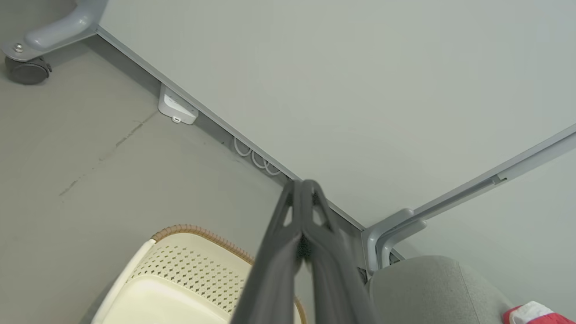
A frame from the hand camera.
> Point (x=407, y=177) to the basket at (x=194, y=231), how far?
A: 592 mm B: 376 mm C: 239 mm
A
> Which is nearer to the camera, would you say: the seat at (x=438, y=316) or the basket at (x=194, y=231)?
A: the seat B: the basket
B
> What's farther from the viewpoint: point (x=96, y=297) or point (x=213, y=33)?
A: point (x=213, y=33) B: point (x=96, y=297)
A
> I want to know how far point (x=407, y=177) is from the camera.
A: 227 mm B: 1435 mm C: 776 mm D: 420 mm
C
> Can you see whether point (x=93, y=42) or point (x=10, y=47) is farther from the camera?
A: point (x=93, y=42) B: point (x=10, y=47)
A
